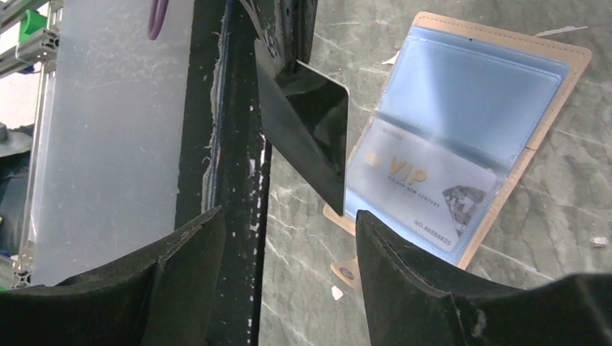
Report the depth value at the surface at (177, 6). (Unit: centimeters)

approximately 41.3 centimeters

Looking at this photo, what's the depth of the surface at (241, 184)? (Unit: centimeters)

approximately 32.6 centimeters

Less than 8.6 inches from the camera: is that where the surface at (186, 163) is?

no

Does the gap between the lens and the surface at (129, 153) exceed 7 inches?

yes

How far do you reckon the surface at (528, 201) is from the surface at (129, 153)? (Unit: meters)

approximately 0.425 meters

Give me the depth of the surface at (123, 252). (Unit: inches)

approximately 16.7 inches

